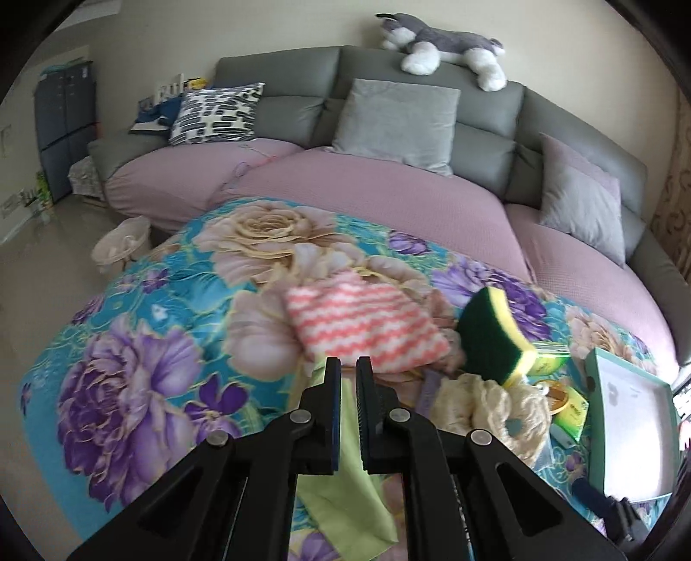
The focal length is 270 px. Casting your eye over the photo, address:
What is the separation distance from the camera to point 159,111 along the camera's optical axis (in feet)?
2.654

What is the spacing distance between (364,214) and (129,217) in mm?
923

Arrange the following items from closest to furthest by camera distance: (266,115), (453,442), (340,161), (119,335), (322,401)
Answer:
(453,442) < (322,401) < (119,335) < (340,161) < (266,115)

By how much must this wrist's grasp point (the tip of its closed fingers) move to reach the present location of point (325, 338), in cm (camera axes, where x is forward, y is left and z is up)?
(10.9, 1.7, -0.3)

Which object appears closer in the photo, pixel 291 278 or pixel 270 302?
pixel 270 302

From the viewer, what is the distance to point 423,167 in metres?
0.713

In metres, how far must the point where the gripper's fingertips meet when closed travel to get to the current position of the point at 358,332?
0.120

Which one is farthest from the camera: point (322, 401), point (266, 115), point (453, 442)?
point (266, 115)

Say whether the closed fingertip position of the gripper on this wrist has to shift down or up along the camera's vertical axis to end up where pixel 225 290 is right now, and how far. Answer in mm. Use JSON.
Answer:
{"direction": "up", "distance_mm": 42}

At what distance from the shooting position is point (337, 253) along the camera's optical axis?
36.5 centimetres

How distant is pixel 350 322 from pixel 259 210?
0.297m

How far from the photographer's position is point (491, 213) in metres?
0.586

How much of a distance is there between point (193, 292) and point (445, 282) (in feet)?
1.085

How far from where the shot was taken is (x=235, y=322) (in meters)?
0.265

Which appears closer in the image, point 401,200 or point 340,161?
point 401,200

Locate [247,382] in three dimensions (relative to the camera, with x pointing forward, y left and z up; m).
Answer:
(0.221, 0.088, -0.078)

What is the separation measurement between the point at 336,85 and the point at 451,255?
1009mm

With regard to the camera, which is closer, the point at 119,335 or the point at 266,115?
the point at 119,335

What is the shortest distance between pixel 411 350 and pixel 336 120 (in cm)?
100.1

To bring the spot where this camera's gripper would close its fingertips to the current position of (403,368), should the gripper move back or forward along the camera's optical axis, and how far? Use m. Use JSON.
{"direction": "forward", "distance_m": 0.105}

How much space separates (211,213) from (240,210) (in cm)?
5.8

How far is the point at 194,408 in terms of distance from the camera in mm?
194

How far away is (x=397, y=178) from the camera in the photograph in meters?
0.620

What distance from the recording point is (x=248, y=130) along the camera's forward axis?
901mm

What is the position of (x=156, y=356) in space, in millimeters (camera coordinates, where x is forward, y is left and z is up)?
(219, 195, -61)

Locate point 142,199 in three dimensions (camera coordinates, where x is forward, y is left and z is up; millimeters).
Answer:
(681, 706, 342)

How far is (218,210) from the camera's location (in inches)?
17.23
